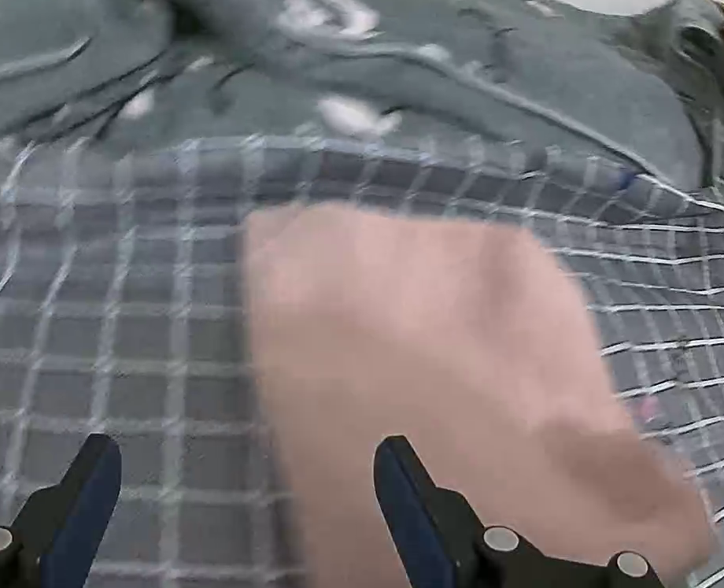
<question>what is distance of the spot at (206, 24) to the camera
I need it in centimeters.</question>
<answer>31.3 centimeters.</answer>
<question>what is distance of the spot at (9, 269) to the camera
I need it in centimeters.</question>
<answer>26.9 centimeters.</answer>
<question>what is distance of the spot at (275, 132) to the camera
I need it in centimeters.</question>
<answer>31.7 centimeters.</answer>
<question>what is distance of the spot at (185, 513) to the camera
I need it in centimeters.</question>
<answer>19.6 centimeters.</answer>
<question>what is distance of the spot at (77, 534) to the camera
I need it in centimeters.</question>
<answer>7.1 centimeters.</answer>
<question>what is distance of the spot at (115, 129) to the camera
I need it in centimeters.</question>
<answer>29.2 centimeters.</answer>
